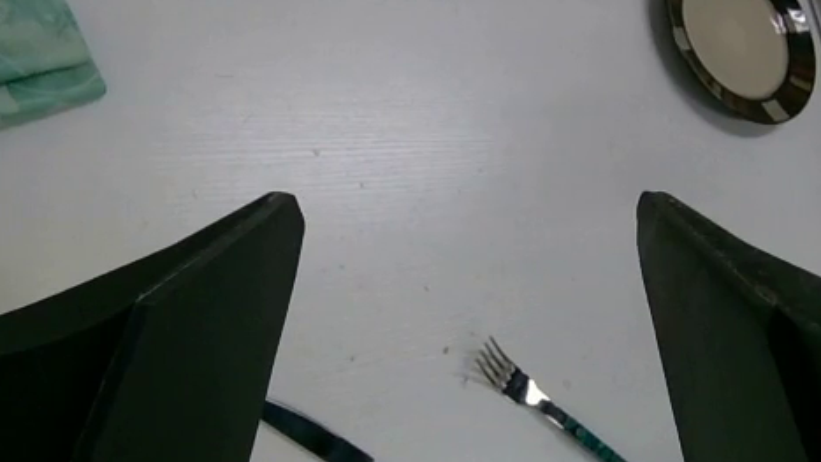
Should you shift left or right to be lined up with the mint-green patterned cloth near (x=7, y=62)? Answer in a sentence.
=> The lateral correction needed for the mint-green patterned cloth near (x=7, y=62) is to the left.
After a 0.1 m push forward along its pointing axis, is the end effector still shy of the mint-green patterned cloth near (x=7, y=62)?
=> yes
